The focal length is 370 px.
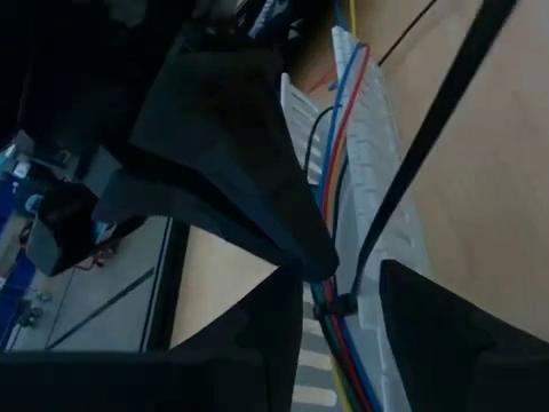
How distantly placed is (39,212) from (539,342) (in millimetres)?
159

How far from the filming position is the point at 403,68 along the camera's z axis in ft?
0.723

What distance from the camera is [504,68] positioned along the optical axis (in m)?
0.163

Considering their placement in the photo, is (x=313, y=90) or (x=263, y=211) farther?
(x=313, y=90)

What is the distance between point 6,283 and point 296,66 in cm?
510.0

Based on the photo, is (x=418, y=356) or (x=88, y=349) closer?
(x=418, y=356)

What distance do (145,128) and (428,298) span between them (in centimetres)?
9.1

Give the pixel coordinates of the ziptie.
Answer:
[436,127]

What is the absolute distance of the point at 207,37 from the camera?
104 mm

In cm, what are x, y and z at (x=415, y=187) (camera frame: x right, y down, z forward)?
(7.0, -0.9, 17.7)

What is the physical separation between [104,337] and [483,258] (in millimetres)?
3292

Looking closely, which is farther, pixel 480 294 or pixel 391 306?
pixel 480 294

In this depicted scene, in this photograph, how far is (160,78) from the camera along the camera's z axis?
0.104m

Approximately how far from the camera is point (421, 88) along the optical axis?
0.201 m

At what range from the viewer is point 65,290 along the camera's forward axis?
14.787 feet

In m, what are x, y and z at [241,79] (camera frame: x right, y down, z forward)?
(-0.010, -0.041, 0.120)

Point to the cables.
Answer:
(339, 137)

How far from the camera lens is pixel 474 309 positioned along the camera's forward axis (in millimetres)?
69

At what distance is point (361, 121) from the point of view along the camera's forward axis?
184mm
